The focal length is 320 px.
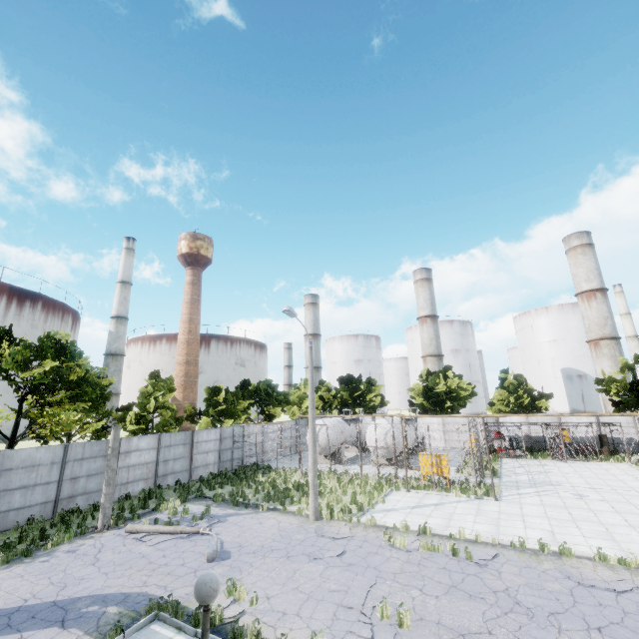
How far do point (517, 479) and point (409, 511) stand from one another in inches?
425

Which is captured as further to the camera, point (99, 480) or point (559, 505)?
point (99, 480)

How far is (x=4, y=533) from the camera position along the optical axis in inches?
593

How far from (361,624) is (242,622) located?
123 inches

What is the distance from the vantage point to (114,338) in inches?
3108

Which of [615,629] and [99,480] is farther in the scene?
[99,480]

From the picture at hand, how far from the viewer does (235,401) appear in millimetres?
31734

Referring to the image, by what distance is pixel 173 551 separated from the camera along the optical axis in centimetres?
1262

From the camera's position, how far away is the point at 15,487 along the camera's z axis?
15789 millimetres

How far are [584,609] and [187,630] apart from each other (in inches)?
407

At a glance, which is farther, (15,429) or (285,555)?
(15,429)

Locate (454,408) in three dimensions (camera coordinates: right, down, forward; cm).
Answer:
(1768, 1168, 4175)

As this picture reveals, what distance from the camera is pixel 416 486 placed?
1988 cm

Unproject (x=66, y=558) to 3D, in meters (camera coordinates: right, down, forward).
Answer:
(-9.75, 9.21, 12.30)

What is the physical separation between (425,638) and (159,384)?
25.8 meters

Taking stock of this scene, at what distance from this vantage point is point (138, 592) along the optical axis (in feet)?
32.4

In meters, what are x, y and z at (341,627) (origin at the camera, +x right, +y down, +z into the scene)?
(0.57, 7.76, 8.05)

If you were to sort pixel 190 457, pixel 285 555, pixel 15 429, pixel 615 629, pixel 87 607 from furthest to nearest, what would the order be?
1. pixel 190 457
2. pixel 15 429
3. pixel 285 555
4. pixel 87 607
5. pixel 615 629

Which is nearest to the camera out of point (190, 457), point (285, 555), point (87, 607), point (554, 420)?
point (87, 607)

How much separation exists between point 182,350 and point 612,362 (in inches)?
3476

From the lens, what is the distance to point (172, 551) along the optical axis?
497 inches

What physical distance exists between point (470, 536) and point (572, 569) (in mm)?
3350

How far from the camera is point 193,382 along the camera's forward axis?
64.0 m
